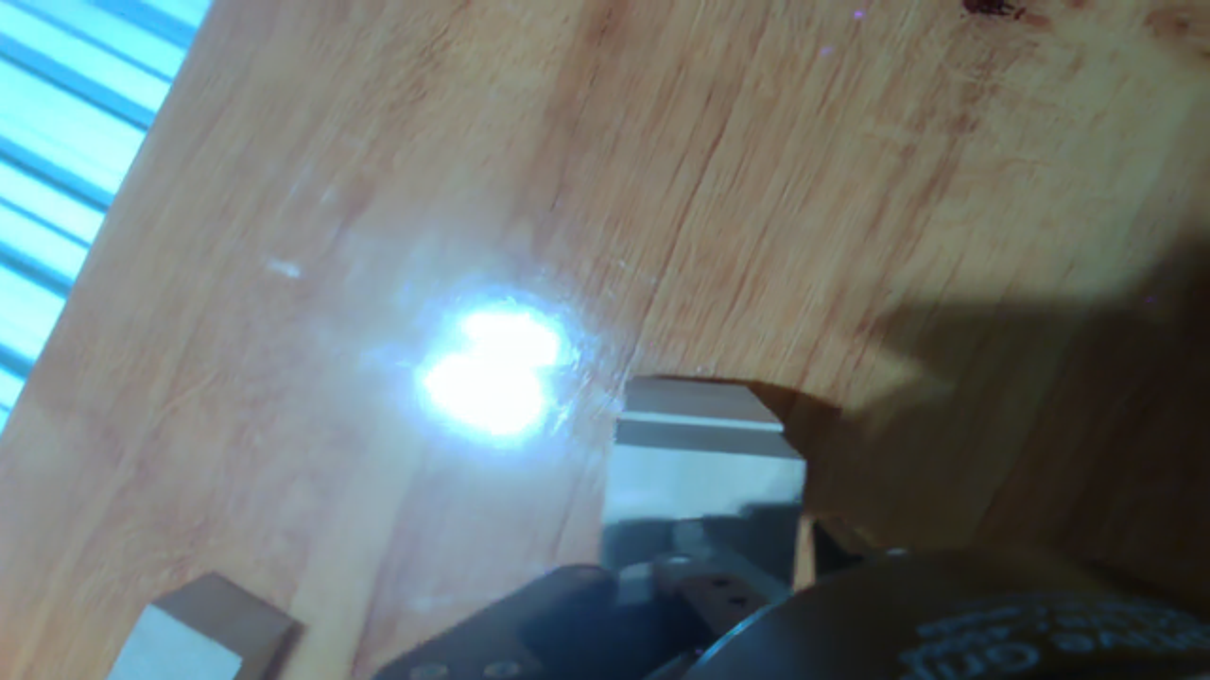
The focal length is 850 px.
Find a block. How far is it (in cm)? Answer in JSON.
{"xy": [212, 633], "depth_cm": 36.9}
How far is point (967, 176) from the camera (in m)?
0.398
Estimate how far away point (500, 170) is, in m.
0.410
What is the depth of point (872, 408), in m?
0.401
